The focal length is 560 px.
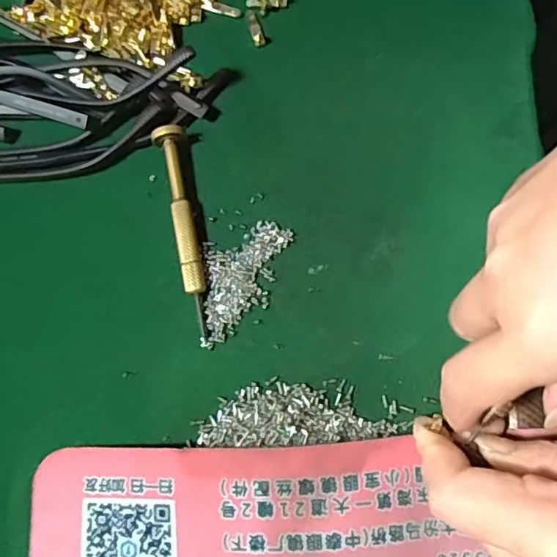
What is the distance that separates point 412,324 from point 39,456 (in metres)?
0.17

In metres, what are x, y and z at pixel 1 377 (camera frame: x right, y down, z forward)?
(-0.121, 0.043, 0.244)

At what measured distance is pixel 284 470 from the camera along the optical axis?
0.695 feet

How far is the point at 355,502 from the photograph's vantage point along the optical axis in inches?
8.40

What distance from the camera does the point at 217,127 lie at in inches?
10.29

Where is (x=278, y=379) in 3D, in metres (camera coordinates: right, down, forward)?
(0.000, 0.042, 0.236)

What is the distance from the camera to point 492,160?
252 millimetres

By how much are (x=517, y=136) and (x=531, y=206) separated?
10.5cm

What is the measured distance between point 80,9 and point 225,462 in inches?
8.58

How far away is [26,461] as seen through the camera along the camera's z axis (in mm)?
232

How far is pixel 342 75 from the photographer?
0.866ft

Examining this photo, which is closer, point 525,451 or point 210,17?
point 525,451

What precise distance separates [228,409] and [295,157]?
0.383 ft

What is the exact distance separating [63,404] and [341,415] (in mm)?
118

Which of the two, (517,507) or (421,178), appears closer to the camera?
(517,507)

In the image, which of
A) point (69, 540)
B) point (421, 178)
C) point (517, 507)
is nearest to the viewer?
point (517, 507)

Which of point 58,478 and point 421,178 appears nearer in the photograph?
point 58,478

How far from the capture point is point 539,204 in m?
0.16

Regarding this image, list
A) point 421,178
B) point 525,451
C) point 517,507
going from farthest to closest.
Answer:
1. point 421,178
2. point 525,451
3. point 517,507

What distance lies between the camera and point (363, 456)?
216 millimetres

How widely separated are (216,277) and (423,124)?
0.386ft

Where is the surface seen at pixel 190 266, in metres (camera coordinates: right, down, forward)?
(-0.037, -0.005, 0.240)

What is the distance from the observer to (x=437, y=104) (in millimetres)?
258
